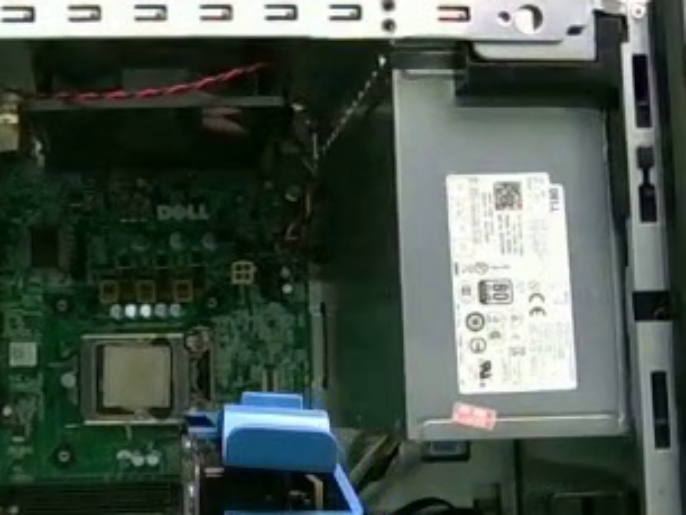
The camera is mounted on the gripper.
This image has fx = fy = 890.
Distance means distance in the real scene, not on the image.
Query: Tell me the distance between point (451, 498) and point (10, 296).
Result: 9.7 in.
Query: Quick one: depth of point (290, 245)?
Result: 17.9 in.
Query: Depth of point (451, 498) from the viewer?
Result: 18.2 in.
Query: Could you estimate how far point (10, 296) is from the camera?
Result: 16.5 in.
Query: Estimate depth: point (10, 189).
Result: 16.8 in.
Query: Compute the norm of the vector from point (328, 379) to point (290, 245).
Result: 2.8 in.
